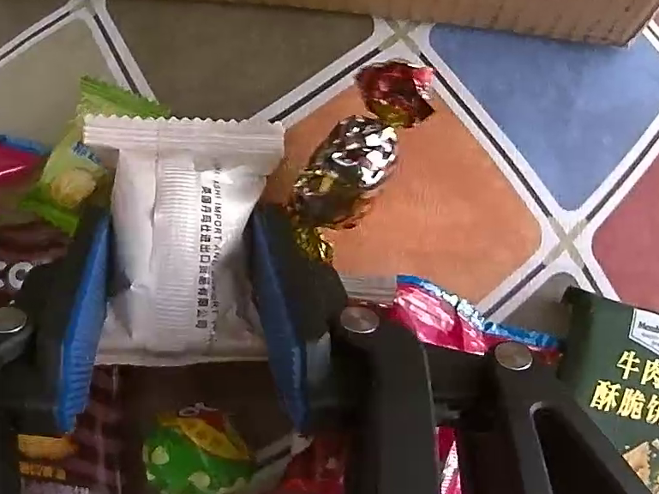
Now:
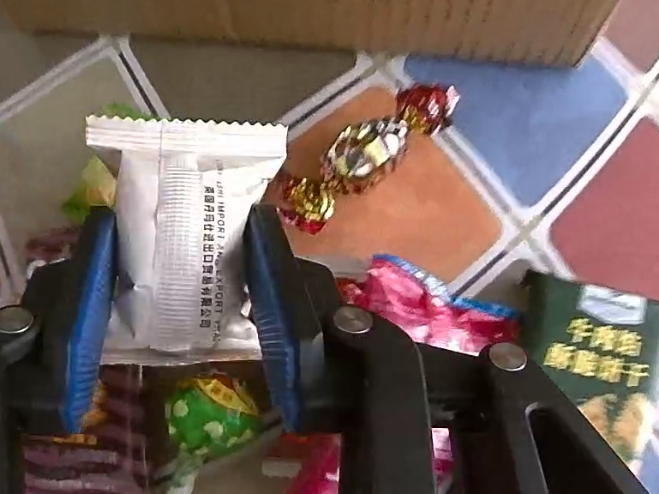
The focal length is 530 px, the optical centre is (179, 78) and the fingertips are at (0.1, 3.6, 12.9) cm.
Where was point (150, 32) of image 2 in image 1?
out of view
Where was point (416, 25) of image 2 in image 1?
out of view
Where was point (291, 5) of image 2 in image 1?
out of view
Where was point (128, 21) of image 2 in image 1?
out of view
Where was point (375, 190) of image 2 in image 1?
[396, 186]
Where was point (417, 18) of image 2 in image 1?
out of view
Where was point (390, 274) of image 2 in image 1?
[418, 302]
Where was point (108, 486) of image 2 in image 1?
out of view
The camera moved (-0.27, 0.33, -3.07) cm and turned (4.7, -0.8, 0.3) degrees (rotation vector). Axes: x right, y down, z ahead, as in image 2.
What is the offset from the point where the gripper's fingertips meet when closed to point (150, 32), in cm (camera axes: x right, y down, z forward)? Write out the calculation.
In image 1: out of view, so can't triangulate
Estimated depth ≈ 20.1 cm
Right of the camera = (x − centre x) × depth ÷ focal length = (150 − 179) × 20.1 ÷ 530 = -1.1 cm
Down from the camera = (y − centre y) × depth ÷ focal length = (32 − 78) × 20.1 ÷ 530 = -1.7 cm
Offset = (right, down, depth) − fingertips = (-1.1, -1.7, 20.1) − (0.1, 3.6, 12.9) = (-1.2, -5.3, 7.2) cm
Between the fingers? no
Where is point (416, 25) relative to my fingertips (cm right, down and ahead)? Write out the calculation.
In image 1: out of view, so can't triangulate
Estimated depth ≈ 15.3 cm
Right of the camera ≈ 7.4 cm
Down from the camera ≈ -1.6 cm
Offset = (right, down, depth) − fingertips = (7.4, -1.6, 15.3) − (0.1, 3.6, 12.9) = (7.3, -5.2, 2.4) cm
Between the fingers? no
